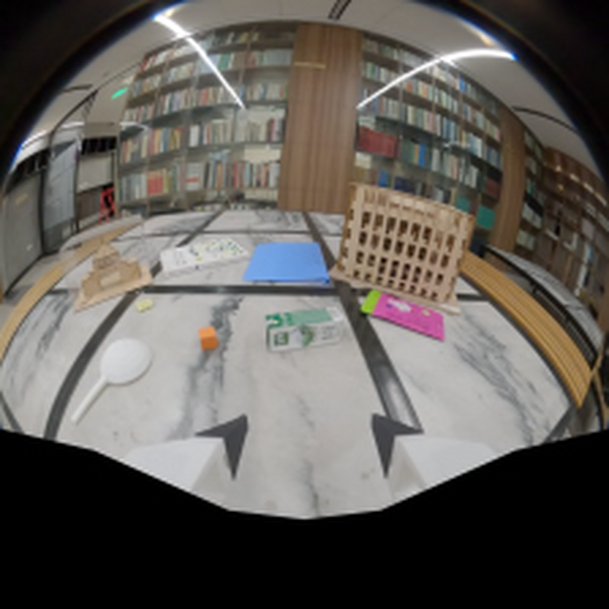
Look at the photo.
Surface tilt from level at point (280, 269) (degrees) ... 3°
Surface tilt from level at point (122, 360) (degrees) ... 6°
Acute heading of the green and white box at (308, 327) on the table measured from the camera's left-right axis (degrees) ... 18°
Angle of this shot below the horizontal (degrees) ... 31°
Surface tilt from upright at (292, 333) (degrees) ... 2°
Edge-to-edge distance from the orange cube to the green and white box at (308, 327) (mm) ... 88 mm
